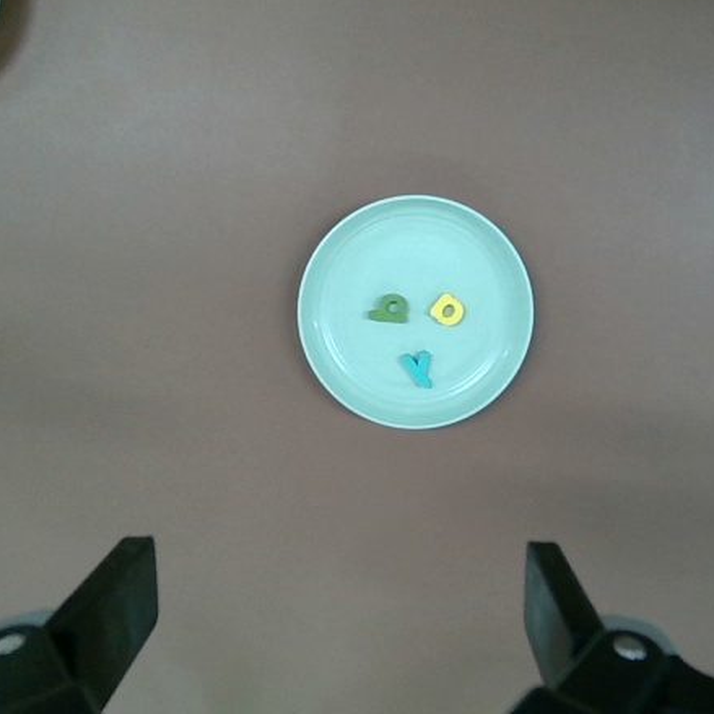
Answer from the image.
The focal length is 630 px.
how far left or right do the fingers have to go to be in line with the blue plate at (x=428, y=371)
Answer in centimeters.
5.0 centimeters right, more or less.
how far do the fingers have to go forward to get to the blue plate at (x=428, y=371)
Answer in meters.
About 0.392 meters along the axis.
